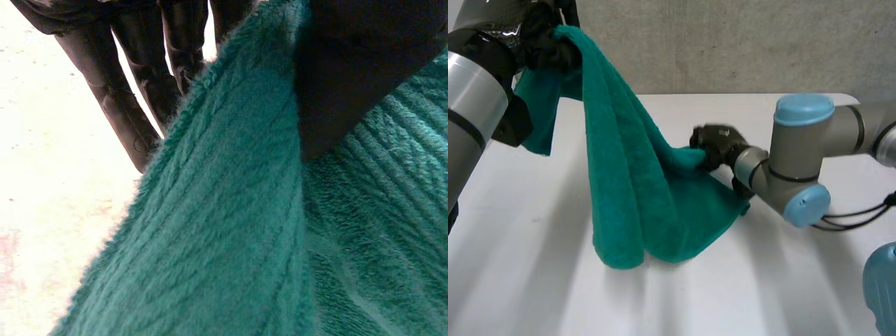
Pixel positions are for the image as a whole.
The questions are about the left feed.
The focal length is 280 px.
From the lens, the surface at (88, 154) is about 655 millimeters away.
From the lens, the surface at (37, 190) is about 619 millimeters away.
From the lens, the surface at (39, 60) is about 653 millimeters away.
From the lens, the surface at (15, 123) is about 626 millimeters away.
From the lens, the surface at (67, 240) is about 620 millimeters away.
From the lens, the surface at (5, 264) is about 586 millimeters away.
